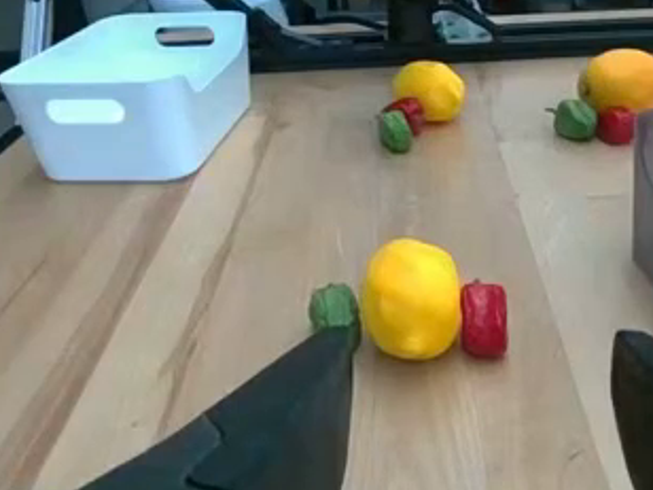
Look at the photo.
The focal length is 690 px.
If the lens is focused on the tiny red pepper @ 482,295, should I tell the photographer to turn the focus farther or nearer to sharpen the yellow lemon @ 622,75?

farther

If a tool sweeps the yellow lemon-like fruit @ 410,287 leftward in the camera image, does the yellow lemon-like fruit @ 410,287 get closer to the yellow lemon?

no

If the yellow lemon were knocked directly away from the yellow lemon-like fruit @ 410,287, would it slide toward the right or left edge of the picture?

right

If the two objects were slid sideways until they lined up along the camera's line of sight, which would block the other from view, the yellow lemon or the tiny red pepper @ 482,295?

the tiny red pepper

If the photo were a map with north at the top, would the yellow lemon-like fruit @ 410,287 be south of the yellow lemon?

yes

